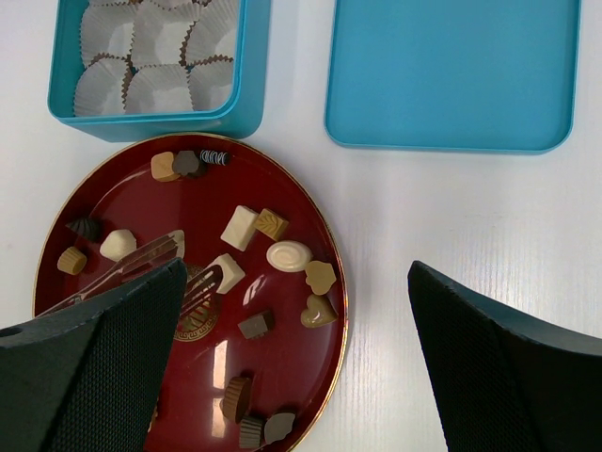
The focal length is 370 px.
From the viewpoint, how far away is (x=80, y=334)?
0.079 meters

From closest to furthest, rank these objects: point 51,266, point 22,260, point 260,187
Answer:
point 260,187
point 51,266
point 22,260

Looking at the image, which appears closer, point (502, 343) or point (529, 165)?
point (502, 343)

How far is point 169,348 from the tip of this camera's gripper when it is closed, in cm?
5.5

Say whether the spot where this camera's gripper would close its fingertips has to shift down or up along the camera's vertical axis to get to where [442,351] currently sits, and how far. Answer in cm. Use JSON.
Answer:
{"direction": "down", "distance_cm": 2.1}

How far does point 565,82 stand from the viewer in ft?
0.916

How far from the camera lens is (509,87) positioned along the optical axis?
0.948ft

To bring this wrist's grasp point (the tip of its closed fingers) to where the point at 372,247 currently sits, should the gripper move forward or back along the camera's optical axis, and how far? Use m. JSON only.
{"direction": "forward", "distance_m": 0.154}

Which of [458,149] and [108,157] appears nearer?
[458,149]

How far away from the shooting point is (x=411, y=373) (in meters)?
0.287

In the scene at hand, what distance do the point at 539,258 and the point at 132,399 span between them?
0.927 ft

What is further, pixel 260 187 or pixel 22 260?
pixel 22 260

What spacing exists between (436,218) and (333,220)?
0.083 m

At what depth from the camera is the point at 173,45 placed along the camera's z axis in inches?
14.30

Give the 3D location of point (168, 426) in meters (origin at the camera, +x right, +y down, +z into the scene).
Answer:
(-0.120, 0.180, 0.328)

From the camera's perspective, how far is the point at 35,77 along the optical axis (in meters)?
0.412

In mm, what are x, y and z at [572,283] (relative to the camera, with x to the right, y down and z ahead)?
(197, 43, 266)

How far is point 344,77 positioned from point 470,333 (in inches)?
10.88

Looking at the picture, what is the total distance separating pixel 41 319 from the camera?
0.283 feet

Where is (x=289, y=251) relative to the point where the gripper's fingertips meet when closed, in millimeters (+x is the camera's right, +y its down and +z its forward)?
(-8, 4, 155)

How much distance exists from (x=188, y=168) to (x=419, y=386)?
265mm

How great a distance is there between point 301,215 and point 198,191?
10.3 centimetres

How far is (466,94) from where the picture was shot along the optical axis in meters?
0.296

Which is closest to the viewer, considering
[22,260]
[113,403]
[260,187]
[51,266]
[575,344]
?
[575,344]

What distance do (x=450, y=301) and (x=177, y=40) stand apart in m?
0.366

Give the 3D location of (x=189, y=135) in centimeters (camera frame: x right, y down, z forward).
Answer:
(-10.0, -7.9, 32.4)

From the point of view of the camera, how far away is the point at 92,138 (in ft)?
1.263
